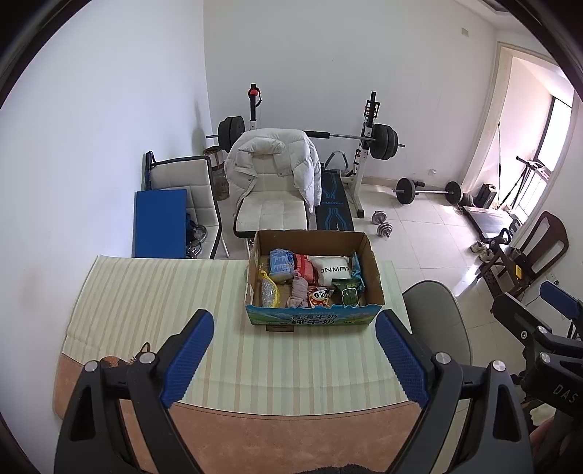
### Where in the image can you see a green packet?
(349, 292)

### Please estimate how far the spot at (169, 232) lies from the spot at (477, 214). [cm] A rough figure will do. Digits only.
314

### Need depth of the spot at (352, 186) from the camera. [cm] A rough figure will do. Digits only.
217

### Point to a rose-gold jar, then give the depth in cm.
rose-gold jar not found

### Where in the image do you see a blue pack, and how far from the camera (in cm)?
(280, 264), 65 centimeters

### Is there a white jacket in this image? True or false?
true

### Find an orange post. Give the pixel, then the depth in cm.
not visible

